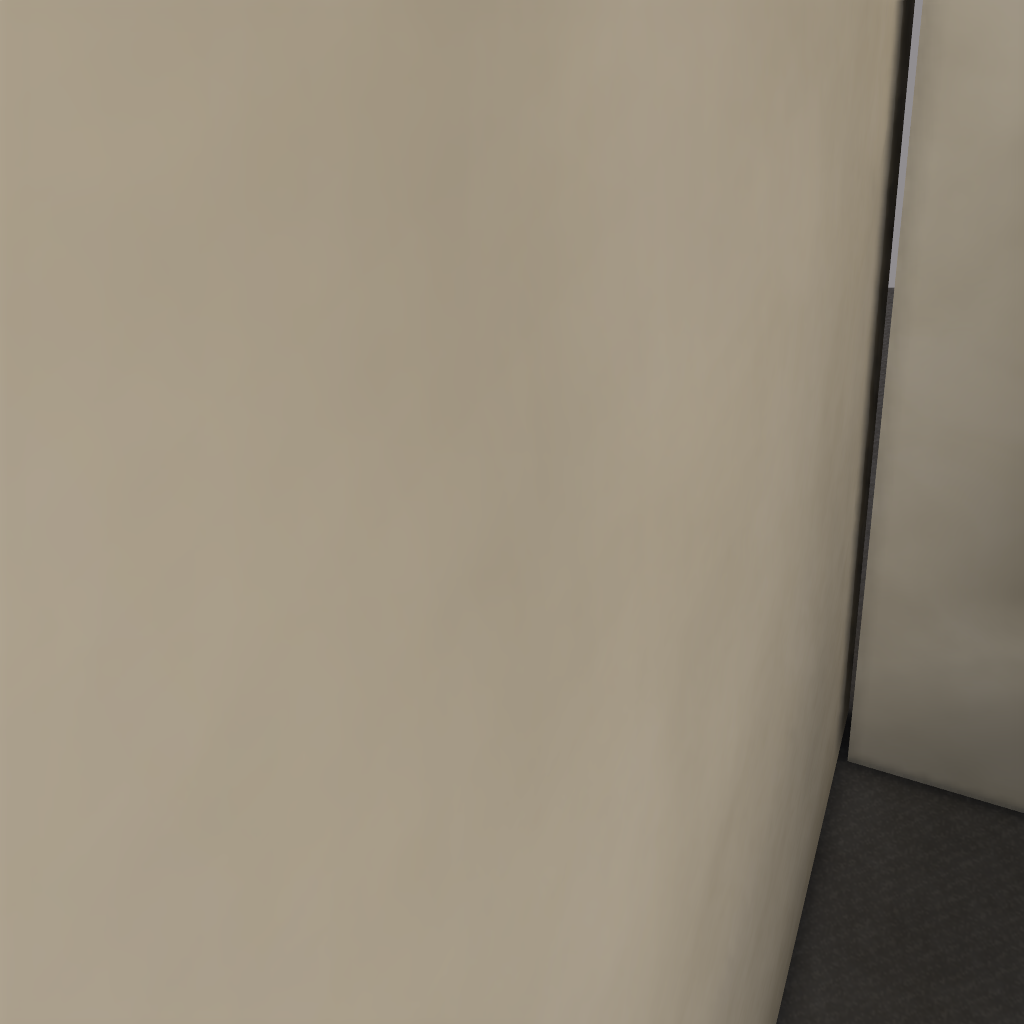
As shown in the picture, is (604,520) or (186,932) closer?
(186,932)

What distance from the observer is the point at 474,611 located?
20.5 centimetres

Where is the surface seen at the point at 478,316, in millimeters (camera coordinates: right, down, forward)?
(-9, -50, 185)

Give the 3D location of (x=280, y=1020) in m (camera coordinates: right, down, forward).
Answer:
(-0.051, 0.112, 0.161)

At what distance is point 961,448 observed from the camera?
98.8cm

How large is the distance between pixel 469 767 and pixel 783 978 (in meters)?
1.35

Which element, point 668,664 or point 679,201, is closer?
point 679,201

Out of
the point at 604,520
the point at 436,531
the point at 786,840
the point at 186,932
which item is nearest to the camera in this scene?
the point at 186,932

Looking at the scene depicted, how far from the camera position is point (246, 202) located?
0.403ft

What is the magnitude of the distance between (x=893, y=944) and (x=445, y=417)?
1549 millimetres

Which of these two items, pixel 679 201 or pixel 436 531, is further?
pixel 679 201

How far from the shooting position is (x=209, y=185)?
0.12 meters

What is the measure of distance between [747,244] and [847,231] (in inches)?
13.35

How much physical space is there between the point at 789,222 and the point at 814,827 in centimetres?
121.9

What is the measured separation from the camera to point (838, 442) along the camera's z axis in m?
0.82

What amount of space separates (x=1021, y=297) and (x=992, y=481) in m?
0.27

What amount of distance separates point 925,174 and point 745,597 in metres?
0.59

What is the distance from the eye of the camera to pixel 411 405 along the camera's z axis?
16.8 centimetres

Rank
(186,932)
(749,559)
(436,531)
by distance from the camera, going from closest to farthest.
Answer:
(186,932)
(436,531)
(749,559)

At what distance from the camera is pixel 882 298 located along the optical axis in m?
0.98

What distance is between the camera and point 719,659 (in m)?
0.47

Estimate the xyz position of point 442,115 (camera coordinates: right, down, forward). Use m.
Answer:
(-0.015, -0.088, 0.162)

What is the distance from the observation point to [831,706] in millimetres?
1256
